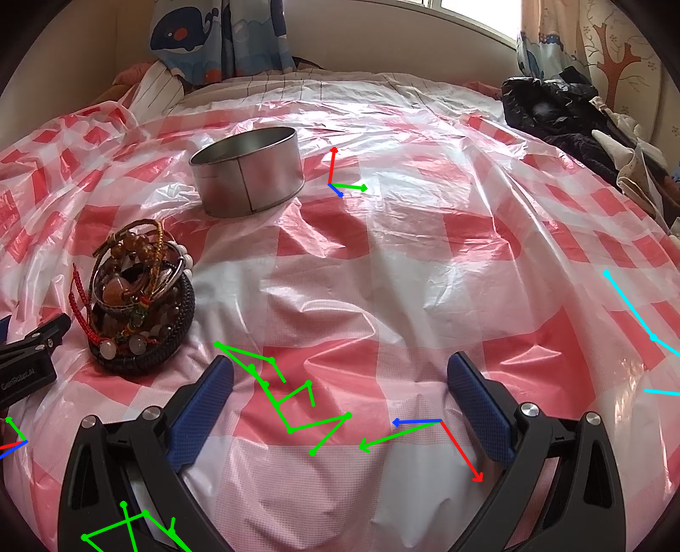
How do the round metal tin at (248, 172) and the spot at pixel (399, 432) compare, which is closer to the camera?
the spot at pixel (399, 432)

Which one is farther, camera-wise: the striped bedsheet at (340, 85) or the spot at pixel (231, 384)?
the striped bedsheet at (340, 85)

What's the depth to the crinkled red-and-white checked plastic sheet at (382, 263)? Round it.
15 centimetres

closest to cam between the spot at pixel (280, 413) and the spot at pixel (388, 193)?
the spot at pixel (280, 413)

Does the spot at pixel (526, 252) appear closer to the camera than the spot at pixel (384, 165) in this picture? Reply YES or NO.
YES

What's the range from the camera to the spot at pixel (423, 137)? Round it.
31 centimetres

